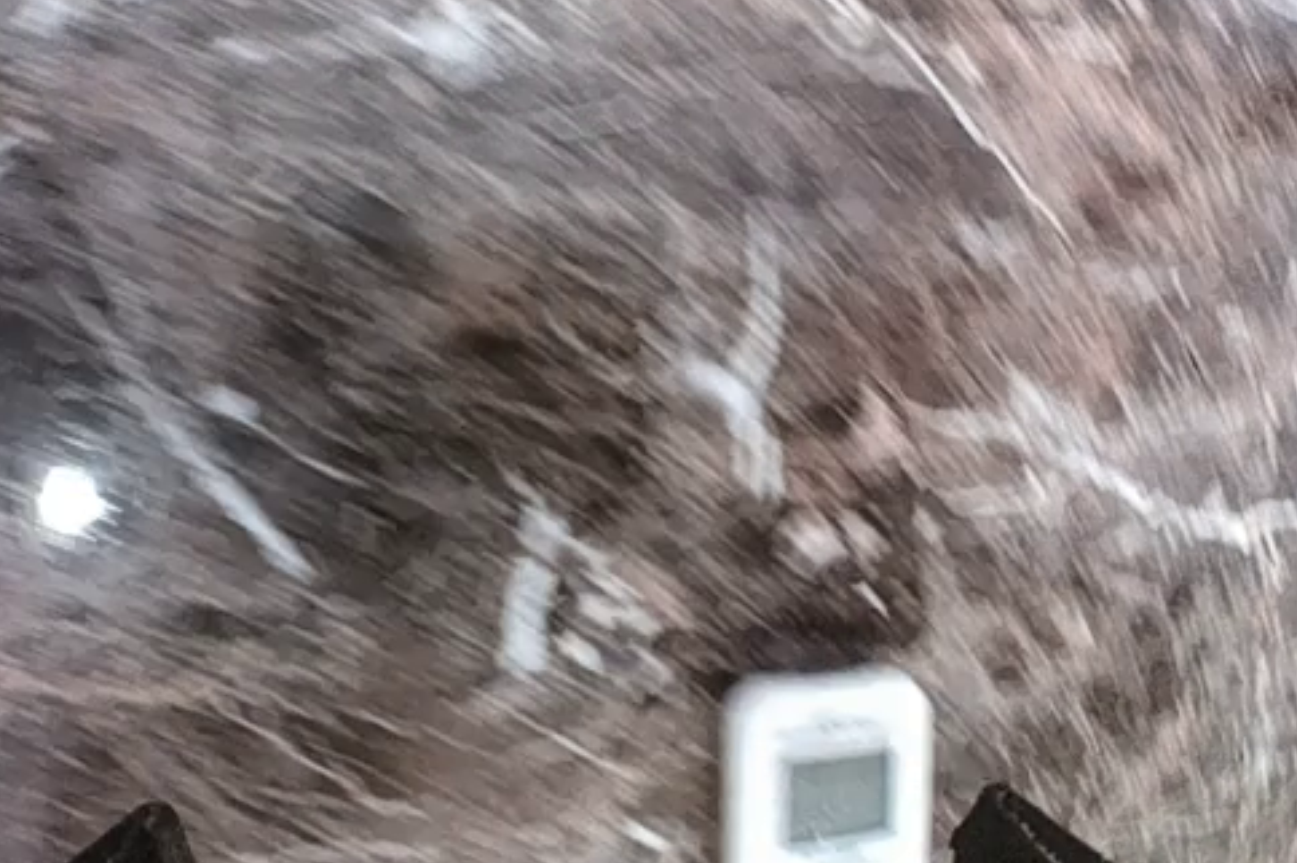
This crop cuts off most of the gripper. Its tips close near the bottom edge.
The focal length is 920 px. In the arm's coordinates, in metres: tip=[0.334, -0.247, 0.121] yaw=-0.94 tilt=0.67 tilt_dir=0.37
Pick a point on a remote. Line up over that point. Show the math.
Remote: pixel (826, 751)
Where the gripper would land: (475, 722)
Error right in the image ≈ 0.075 m
Error up in the image ≈ -0.008 m
Image right, in the arm's axes = (cos(yaw), sin(yaw)) = (cos(-0.94), sin(-0.94)) = (0.590, -0.808)
Image up, in the arm's axes = (-sin(yaw), cos(yaw)) = (0.808, 0.590)
Move = error right × image right + error up × image up = 0.075 × (0.590, -0.808) + (-0.008) × (0.808, 0.590) = (0.038, -0.065) m
Target = tip + move = (0.334, -0.247) + (0.038, -0.065) = (0.372, -0.312) m
Distance to move = √(0.038² + (-0.065)²) = 0.075 m
Lined up already (within 0.02 m)? 0.075 ≥ 0.02, so no
